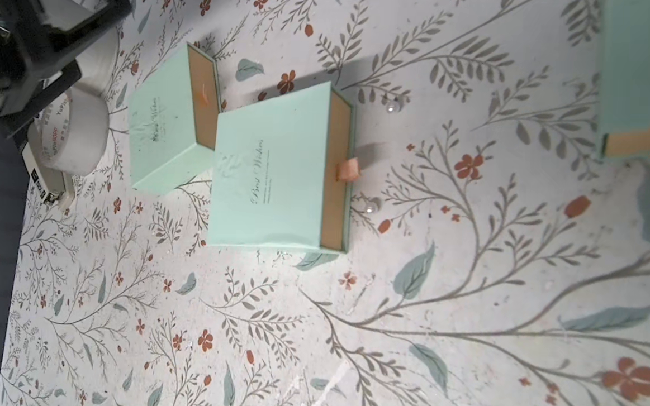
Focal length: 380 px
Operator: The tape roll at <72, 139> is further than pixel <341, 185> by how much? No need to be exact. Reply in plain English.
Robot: Taking pixel <341, 185> as the reference, the tape roll at <72, 139> is farther away by 141 mm.
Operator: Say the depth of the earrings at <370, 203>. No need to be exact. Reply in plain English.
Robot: From the look of it, the earrings at <370, 203> are 238 mm from the camera.
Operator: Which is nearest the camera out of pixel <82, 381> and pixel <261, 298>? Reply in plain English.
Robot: Between pixel <261, 298> and pixel <82, 381>, the nearer to the camera turns out to be pixel <261, 298>.
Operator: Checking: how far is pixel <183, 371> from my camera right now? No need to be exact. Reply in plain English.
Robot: Pixel <183, 371> lies at roughly 291 mm from the camera.
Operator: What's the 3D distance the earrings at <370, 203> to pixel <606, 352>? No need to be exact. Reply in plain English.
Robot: Going straight from the earrings at <370, 203> to pixel <606, 352> covers 120 mm.
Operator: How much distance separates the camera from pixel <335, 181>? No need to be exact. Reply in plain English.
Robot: Pixel <335, 181> sits 235 mm from the camera.
